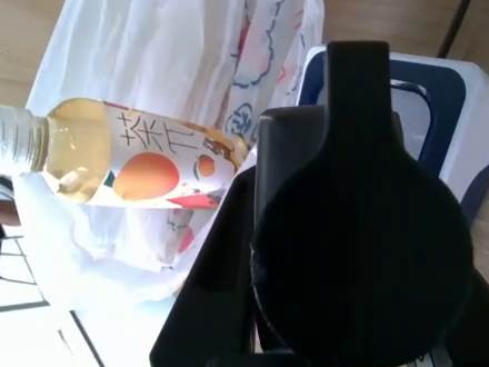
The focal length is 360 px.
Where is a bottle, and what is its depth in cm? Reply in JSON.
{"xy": [118, 156], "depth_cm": 22.4}
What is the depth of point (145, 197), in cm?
25.2
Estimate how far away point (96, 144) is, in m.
0.217
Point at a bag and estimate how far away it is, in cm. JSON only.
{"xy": [193, 60], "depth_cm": 34.6}
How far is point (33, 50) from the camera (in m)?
0.562
